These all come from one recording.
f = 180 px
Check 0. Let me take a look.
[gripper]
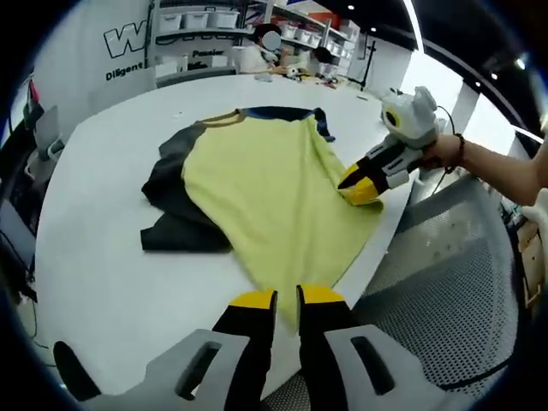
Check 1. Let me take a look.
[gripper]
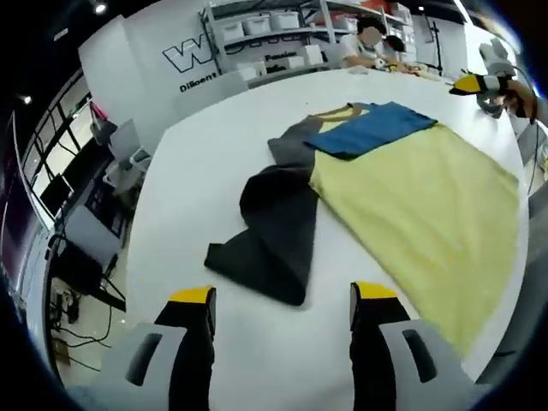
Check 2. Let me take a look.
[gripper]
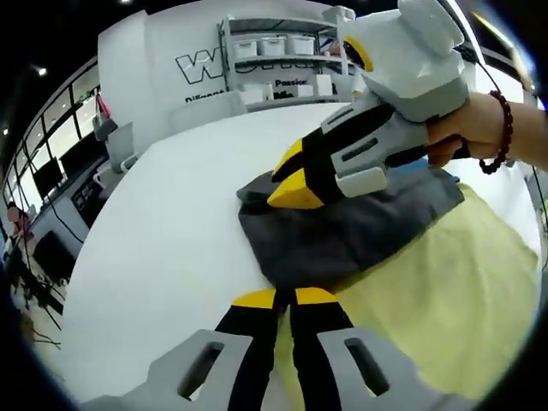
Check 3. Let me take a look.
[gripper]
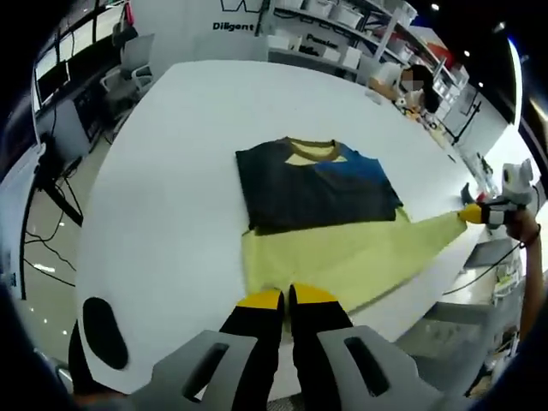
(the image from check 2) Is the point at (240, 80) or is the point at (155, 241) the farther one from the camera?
the point at (240, 80)
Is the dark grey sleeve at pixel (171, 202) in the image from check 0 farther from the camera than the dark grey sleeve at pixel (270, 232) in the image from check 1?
yes
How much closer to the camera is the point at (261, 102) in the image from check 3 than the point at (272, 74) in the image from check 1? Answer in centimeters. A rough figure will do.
124 cm
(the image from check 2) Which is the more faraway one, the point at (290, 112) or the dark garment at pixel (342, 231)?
the point at (290, 112)
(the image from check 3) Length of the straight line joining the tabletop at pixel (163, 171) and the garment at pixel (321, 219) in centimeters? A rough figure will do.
about 28 cm
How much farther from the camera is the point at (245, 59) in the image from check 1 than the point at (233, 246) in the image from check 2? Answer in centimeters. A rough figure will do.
177 cm
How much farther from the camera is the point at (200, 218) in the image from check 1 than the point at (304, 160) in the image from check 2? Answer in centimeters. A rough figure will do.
7 cm
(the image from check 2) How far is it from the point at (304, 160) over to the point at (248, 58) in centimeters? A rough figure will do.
about 201 cm
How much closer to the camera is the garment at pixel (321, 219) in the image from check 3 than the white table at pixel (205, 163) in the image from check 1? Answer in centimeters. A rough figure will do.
5 cm
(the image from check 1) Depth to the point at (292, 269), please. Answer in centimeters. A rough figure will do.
about 13 cm
